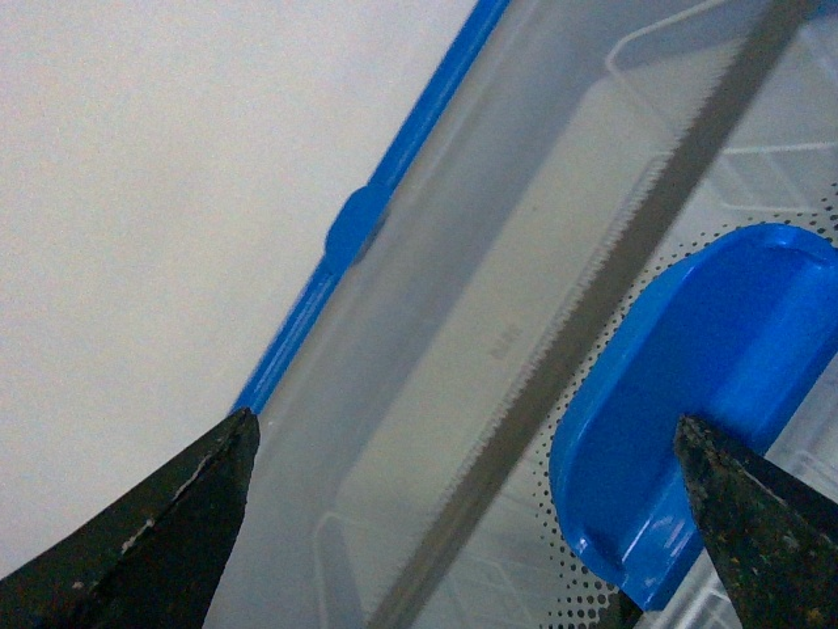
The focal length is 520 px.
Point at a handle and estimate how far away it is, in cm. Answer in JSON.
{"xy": [418, 122], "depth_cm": 43.7}
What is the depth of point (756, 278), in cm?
10.0
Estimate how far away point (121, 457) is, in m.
0.452
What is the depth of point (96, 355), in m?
0.426
